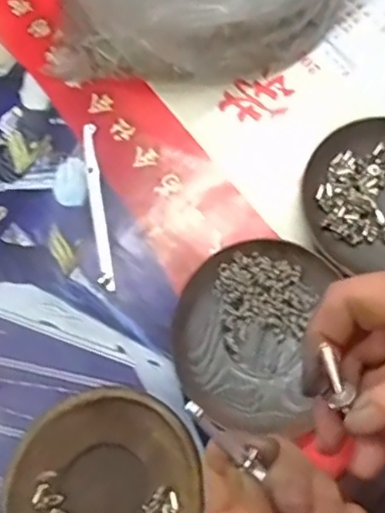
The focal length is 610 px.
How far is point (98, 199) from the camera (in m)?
0.422
